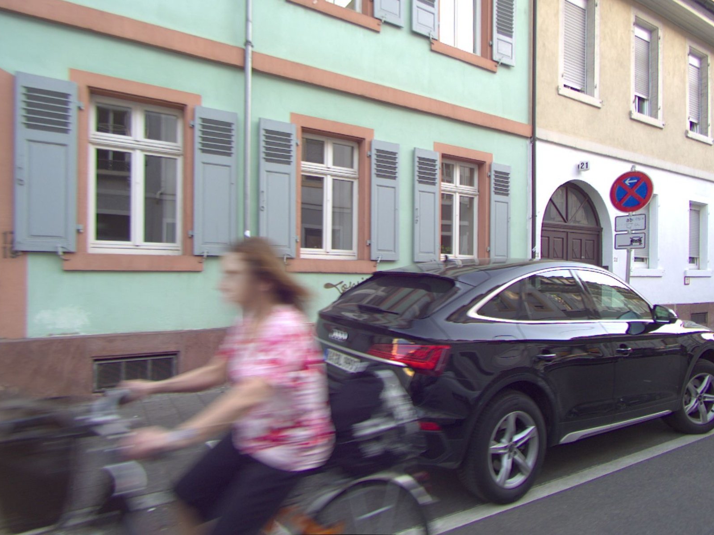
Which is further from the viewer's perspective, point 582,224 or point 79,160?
point 582,224

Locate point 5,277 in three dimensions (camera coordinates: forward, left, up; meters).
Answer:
(4.40, 3.56, -0.10)

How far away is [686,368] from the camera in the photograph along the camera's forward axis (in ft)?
14.4

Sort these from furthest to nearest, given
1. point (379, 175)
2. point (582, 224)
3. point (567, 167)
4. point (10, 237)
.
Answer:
point (582, 224) → point (567, 167) → point (379, 175) → point (10, 237)

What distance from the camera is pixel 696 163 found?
12.2 meters

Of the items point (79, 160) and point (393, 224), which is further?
point (393, 224)

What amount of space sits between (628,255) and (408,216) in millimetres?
6466

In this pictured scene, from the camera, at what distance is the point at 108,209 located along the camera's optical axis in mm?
9999

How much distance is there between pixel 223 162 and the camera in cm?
547

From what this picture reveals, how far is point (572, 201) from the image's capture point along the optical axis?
10.8 meters

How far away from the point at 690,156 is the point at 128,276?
1375cm

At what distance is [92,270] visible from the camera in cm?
481

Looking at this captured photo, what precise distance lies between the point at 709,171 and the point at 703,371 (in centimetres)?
1096

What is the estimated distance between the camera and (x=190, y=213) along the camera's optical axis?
5.30 meters

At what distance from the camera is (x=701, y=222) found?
1232 cm

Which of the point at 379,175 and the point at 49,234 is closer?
the point at 49,234

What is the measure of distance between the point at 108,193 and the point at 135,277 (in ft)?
20.1

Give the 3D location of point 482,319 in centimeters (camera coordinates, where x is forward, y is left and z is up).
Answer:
(305, -87, -35)

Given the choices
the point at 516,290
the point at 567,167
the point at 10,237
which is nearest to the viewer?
the point at 516,290

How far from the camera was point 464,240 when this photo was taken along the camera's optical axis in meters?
8.34

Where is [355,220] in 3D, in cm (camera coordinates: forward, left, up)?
(675, 2, 70)

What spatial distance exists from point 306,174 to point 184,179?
5.68 ft

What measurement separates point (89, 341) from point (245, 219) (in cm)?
220
